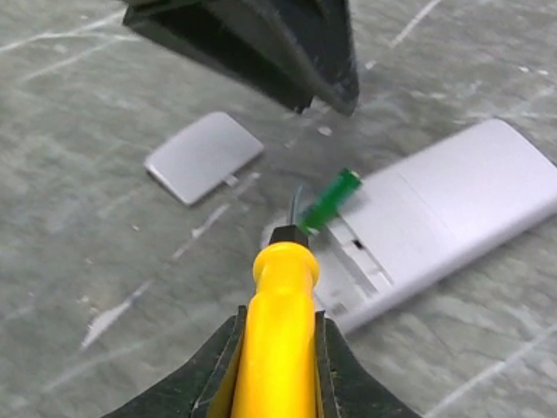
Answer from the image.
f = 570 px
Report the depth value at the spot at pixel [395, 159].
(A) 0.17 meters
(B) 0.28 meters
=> B
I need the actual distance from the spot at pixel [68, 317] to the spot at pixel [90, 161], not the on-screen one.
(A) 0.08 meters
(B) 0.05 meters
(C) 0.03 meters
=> A
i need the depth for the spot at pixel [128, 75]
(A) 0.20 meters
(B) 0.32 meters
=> B
